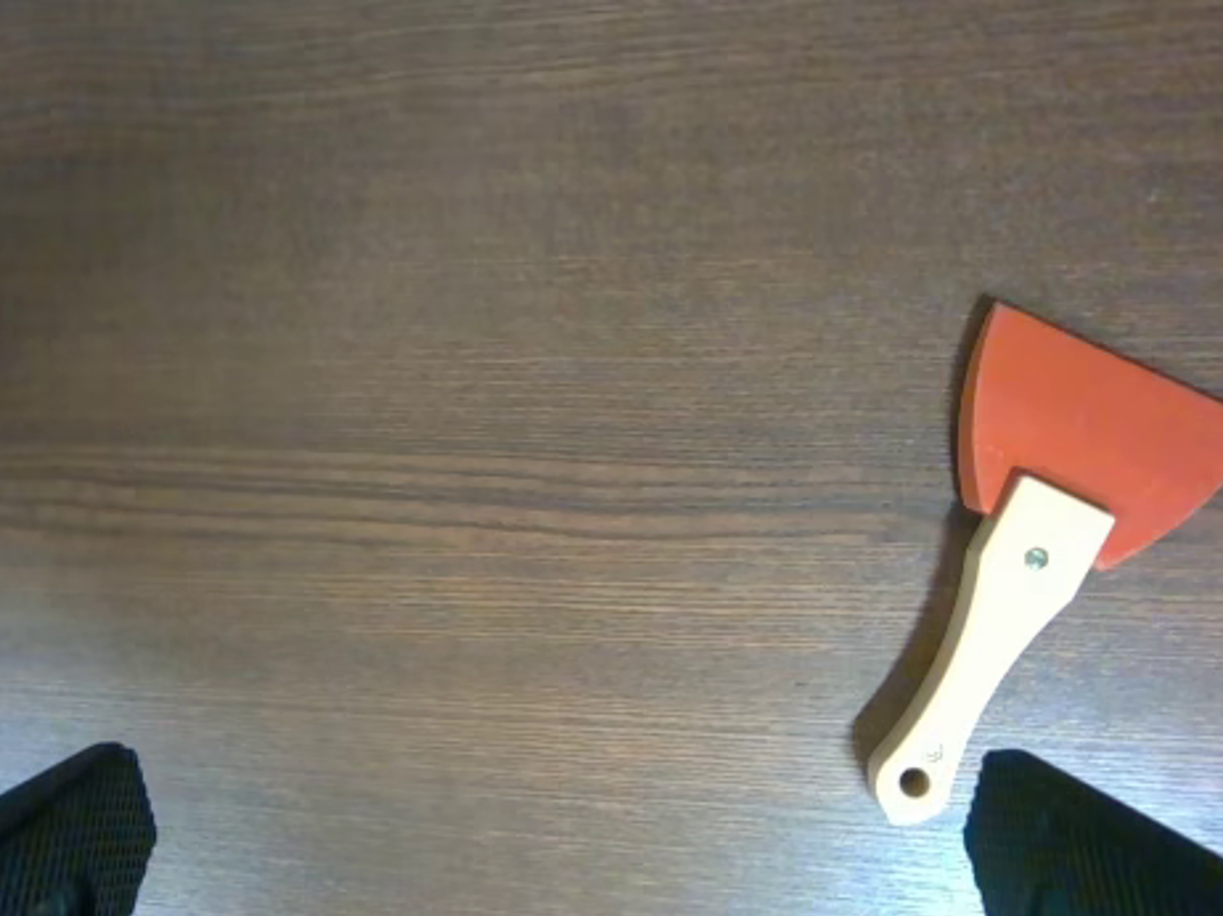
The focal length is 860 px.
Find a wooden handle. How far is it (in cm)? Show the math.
Position in the image: (1044, 533)
Edge pixels: (882, 804), (1067, 495)
Size in the image = √((1067 − 882)² + (804 − 495)²) = 360 px
Actual size ≈ 12.5 cm
Distance from the camera = focal length × actual size ÷ size in the image = 860 × 12.5 ÷ 360 = 29.9 cm
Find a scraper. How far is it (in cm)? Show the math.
Position in the image: (1102, 448)
Edge pixels: (919, 823), (1129, 360)
Size in the image = √((1129 − 919)² + (823 − 360)²) = 508 px
Actual size ≈ 17.9 cm
Distance from the camera = focal length × actual size ÷ size in the image = 860 × 17.9 ÷ 508 = 30.3 cm
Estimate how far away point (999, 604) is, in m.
0.296
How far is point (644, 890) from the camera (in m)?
0.328
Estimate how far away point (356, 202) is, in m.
0.348
